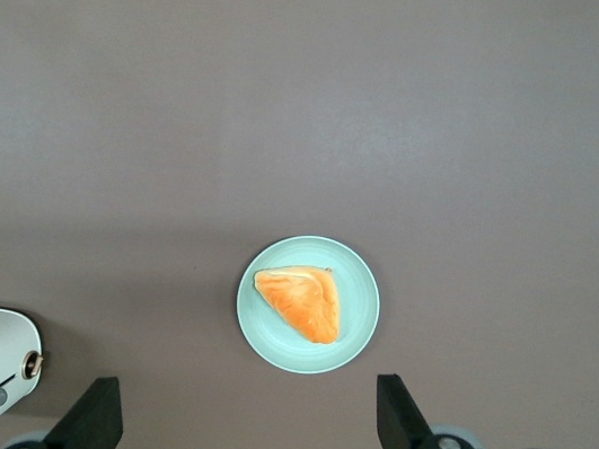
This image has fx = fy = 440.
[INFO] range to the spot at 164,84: 599 mm
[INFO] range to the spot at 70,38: 589 mm
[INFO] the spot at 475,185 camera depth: 629 mm
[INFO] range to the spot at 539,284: 647 mm
